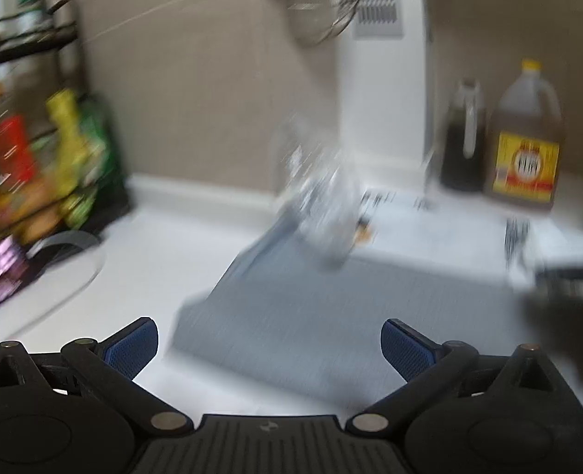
The range from the camera to the spot at [424, 441] is 52 mm.
In this photo, of the spot at [359, 271] and the spot at [21, 367], the one closer to the camera is the spot at [21, 367].
The scene depth at the spot at [554, 309] is 286 mm.
The spot at [92, 297] appears at a camera distance of 374 mm.
From where the picture was taken, the spot at [295, 175] is about 391 mm away.
The scene depth at the spot at [136, 244] is 484 mm.
